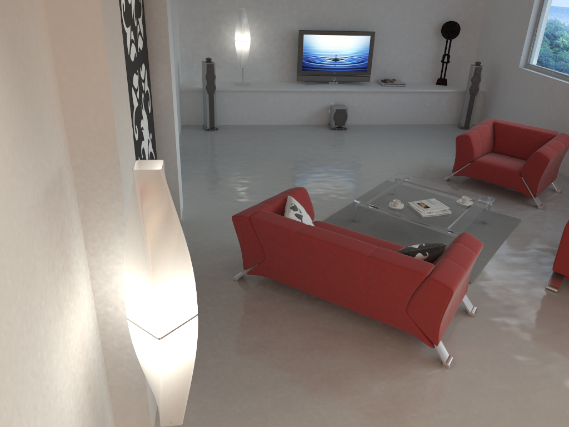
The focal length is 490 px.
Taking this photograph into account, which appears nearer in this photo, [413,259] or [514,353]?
[413,259]

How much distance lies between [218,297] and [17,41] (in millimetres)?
2867

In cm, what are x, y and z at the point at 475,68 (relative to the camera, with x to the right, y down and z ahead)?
(330, -250, 852)

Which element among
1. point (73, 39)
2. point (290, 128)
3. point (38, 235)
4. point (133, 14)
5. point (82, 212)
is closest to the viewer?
point (38, 235)

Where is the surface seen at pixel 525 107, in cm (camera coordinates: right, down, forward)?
(385, -169, 787)

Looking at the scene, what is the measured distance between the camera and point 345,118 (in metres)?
8.60

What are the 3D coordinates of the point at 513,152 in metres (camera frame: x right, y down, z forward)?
(3.04, -0.81, 6.53)

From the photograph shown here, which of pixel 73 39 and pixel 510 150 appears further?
pixel 510 150

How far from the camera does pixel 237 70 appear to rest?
29.3ft

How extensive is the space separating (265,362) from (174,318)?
4.93 ft

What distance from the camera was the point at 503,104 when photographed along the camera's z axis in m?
8.46

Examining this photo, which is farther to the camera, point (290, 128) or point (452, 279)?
point (290, 128)

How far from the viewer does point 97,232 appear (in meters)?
2.26

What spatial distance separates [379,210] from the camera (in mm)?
5212

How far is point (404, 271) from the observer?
326 centimetres

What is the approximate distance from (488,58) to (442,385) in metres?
7.33

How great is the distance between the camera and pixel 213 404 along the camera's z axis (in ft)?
10.2

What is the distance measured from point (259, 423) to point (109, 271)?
1.37 m

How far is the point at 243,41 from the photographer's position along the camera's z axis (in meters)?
8.32

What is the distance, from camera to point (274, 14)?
8582 millimetres

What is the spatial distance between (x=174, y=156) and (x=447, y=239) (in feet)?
9.69

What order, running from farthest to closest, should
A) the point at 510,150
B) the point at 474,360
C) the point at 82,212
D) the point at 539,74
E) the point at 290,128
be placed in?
1. the point at 290,128
2. the point at 539,74
3. the point at 510,150
4. the point at 474,360
5. the point at 82,212

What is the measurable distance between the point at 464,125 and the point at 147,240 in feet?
26.9
